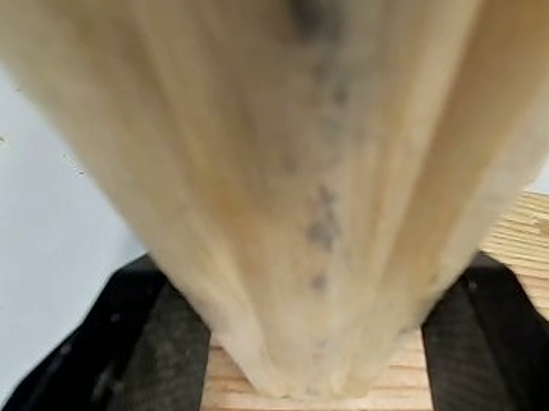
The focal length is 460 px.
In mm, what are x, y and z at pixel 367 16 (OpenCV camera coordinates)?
(8, -16, 39)

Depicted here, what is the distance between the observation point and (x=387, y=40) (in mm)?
40

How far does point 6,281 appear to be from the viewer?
7.66 inches

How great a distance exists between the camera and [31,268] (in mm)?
199

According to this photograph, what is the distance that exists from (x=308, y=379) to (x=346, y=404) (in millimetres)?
32

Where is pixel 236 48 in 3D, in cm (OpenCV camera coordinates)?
(-0.3, -1.4, 4.2)

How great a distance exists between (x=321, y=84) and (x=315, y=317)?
0.127 ft

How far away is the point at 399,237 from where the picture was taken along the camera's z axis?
0.191ft

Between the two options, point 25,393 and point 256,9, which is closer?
point 256,9

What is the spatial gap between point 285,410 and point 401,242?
82 millimetres

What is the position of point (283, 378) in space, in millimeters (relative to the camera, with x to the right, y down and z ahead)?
(2, 37, 100)

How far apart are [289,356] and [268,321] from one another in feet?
0.054

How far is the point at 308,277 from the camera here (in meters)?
0.061

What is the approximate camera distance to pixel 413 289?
0.067 m

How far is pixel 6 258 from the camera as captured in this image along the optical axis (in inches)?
7.89

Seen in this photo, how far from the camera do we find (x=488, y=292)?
6.4 cm

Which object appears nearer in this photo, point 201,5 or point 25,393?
point 201,5

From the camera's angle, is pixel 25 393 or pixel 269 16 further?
pixel 25 393

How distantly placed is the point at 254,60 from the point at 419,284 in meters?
0.041

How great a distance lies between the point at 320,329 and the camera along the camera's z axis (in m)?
0.072
